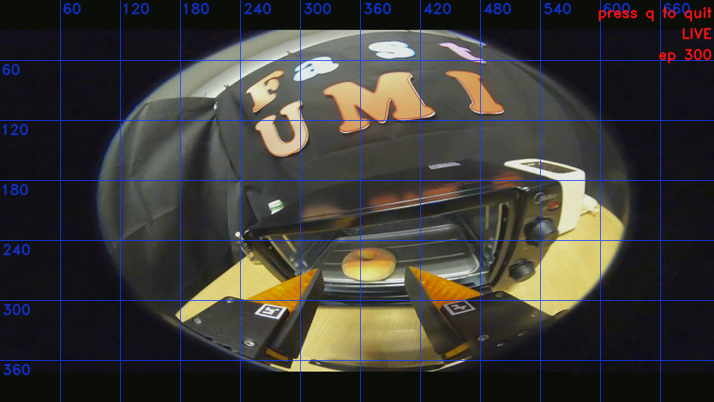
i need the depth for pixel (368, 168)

77.7 cm

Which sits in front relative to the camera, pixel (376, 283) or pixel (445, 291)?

Pixel (445, 291)

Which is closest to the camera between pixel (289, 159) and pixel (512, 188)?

Pixel (512, 188)

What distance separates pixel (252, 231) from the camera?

21.2 cm

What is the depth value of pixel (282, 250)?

25.2 cm

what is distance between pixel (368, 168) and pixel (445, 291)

73.2 cm

